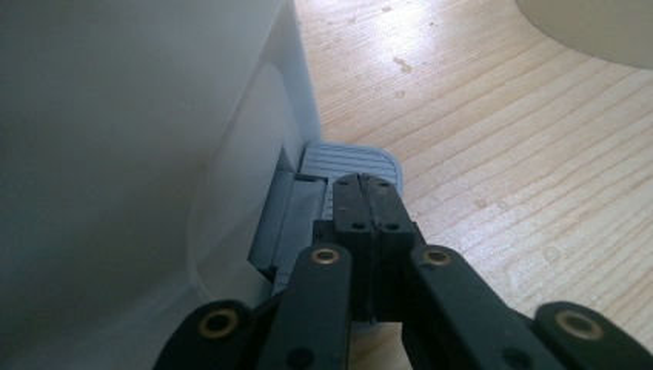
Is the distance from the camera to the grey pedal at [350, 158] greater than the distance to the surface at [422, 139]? No
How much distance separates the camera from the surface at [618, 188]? Approximately 119 mm
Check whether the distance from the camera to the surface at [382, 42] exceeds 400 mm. No
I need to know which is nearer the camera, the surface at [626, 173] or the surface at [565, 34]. The surface at [626, 173]
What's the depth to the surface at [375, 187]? Approximately 92 mm
